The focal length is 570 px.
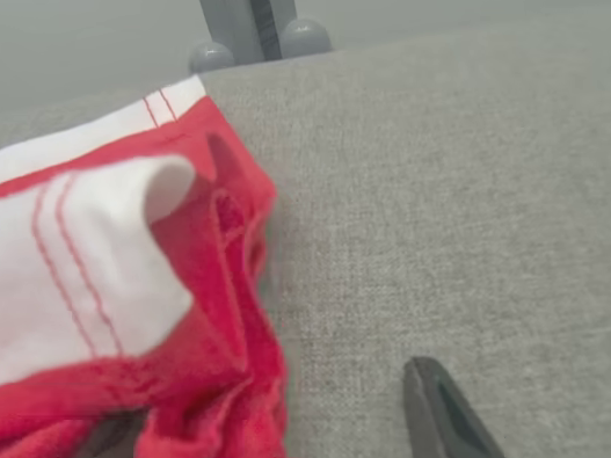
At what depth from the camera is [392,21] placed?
18.82 inches

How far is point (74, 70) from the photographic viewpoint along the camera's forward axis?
0.504 metres

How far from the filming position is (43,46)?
19.43 inches

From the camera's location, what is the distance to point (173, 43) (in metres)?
0.486
